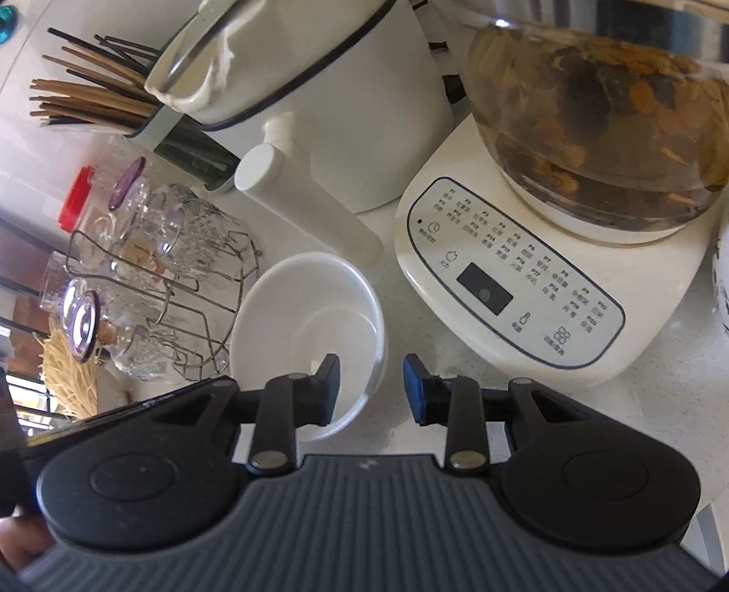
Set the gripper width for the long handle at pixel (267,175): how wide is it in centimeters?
2.4 cm
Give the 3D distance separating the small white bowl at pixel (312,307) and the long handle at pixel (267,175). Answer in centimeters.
12.6 cm
